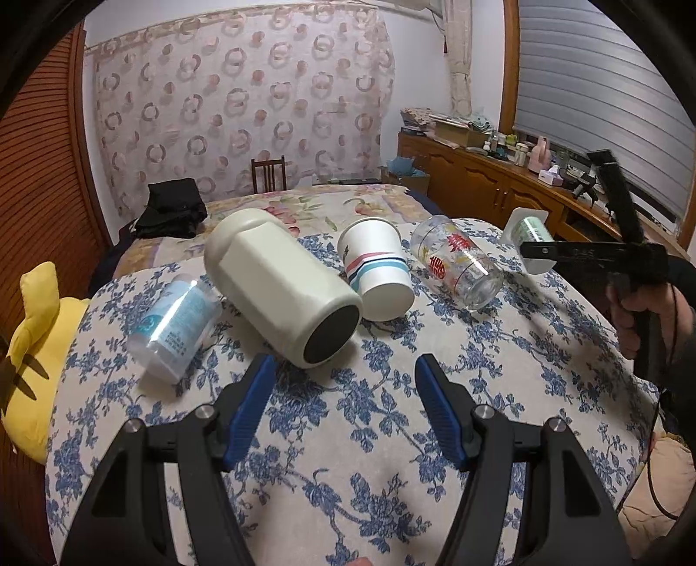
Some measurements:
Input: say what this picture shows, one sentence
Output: A wide-angle indoor view of a cloth-covered table with assorted containers on it, seen past gripper fingers in a bedroom-like room.
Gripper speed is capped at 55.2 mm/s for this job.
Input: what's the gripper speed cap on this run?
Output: The gripper speed cap is 55.2 mm/s.
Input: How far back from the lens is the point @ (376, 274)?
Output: About 21.7 cm.
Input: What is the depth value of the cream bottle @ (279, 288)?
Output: About 17.3 cm.
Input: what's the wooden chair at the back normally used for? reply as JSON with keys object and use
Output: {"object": "wooden chair", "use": "sitting on"}
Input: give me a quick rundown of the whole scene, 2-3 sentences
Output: Several containers lie or stand on a table with a floral cloth, with a pair of black and blue gripper fingers in the foreground. On the right, a hand holds another black gripper with a container at its tip. Behind the table are a bed, a patterned curtain and a wooden sideboard with clutter on top.
